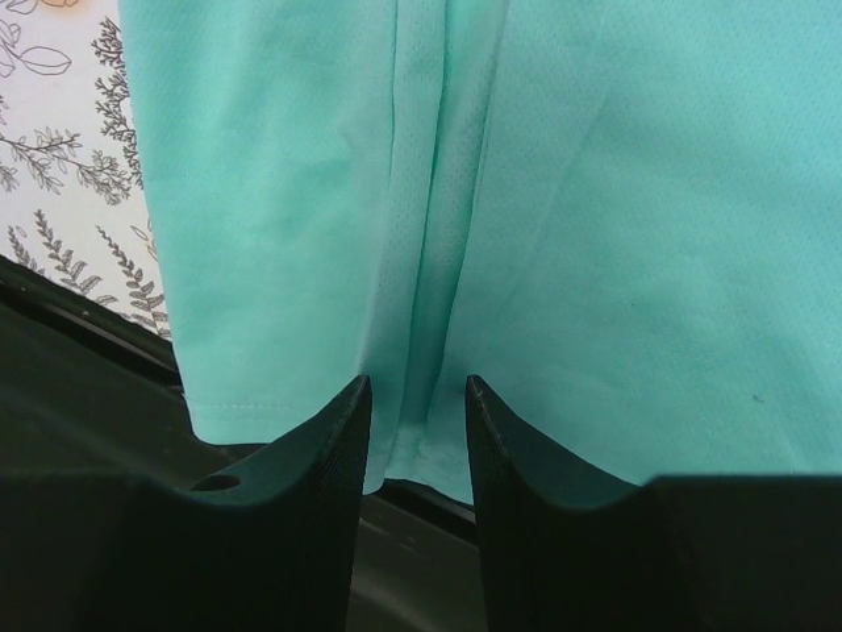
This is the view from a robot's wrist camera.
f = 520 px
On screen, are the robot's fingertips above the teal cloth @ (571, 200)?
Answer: no
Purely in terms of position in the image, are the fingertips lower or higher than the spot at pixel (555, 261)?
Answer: lower
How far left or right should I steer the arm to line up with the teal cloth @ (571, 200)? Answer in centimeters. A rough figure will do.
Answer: 4 cm to the right
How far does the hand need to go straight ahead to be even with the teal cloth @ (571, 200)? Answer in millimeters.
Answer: 33 mm
